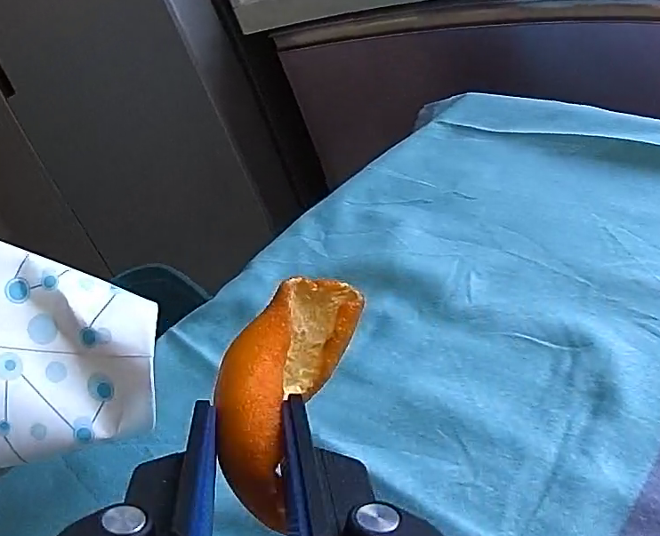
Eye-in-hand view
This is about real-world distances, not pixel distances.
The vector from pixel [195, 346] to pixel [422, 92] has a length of 46.3 centimetres.
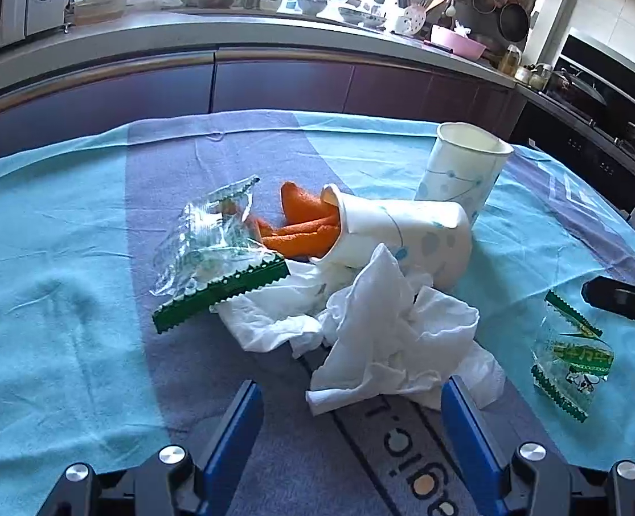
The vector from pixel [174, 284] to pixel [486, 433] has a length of 13.3 centimetres.
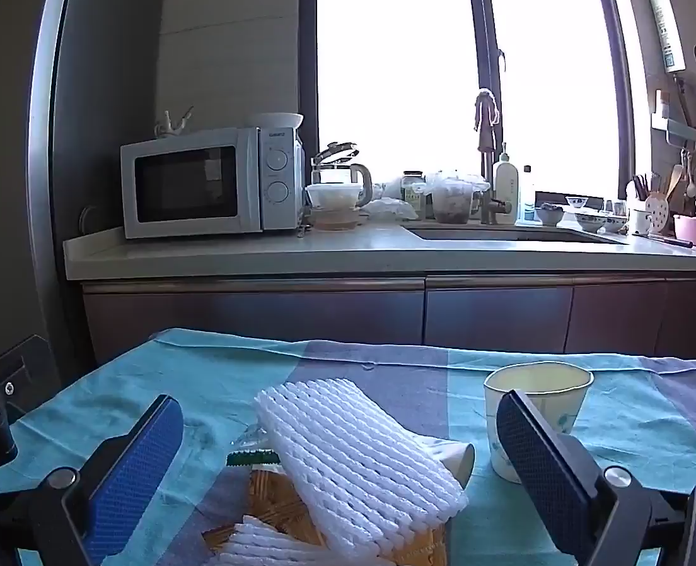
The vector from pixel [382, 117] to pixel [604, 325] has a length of 101.3 centimetres.
